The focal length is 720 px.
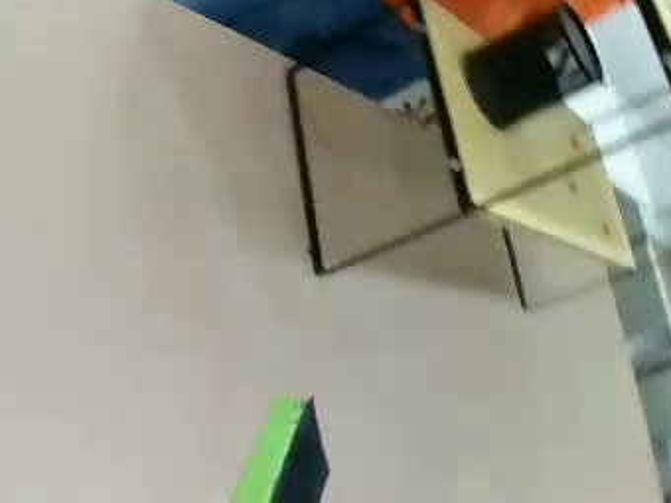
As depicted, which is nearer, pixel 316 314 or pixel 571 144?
pixel 316 314

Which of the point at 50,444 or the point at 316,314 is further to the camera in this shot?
the point at 316,314

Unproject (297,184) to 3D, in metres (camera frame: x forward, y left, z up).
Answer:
(0.634, 0.035, 0.059)

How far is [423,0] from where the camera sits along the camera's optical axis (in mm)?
585

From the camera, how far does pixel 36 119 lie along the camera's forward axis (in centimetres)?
44.2

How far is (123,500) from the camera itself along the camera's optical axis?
39.8cm

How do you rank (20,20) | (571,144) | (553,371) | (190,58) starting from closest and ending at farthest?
(20,20), (190,58), (571,144), (553,371)

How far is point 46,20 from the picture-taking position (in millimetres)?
469

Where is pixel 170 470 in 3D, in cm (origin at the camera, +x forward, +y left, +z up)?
(43.3, 10.6, -13.8)

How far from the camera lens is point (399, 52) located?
954 mm

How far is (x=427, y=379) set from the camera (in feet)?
2.246

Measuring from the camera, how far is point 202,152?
21.85 inches

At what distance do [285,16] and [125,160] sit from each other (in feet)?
1.647

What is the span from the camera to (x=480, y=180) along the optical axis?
54.3 centimetres

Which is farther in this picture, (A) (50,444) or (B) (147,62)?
(B) (147,62)

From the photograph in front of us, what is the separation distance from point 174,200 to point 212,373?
12.8 centimetres

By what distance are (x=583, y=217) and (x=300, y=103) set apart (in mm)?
312

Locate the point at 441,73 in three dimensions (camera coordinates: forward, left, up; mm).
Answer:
(553, -83, 141)

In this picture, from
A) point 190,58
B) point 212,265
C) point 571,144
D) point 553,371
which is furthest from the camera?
point 553,371

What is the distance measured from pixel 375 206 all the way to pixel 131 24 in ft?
1.003

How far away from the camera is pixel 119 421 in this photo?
0.418 metres

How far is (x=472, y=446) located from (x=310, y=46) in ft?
1.853

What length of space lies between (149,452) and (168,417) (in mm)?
30
